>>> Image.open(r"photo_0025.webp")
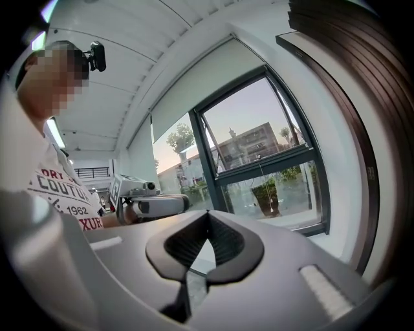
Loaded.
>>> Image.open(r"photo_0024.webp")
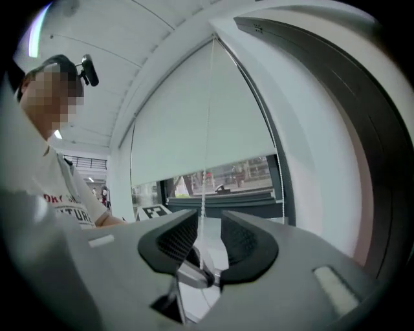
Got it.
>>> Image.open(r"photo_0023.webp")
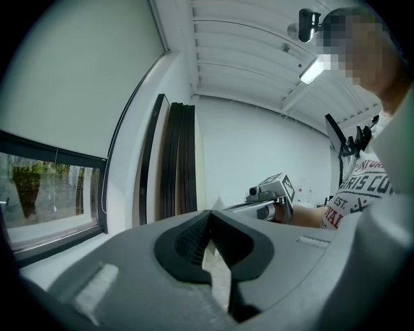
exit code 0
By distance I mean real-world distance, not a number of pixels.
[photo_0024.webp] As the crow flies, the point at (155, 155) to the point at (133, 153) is 752 mm.
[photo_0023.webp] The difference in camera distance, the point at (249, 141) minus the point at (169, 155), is 907 mm.
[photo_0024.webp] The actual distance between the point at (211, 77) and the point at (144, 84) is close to 1152 mm.
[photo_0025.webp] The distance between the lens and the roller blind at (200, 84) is 893 mm.
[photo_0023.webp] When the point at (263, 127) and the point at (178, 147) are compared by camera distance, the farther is the point at (263, 127).
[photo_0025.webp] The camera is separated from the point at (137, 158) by 1840 mm.
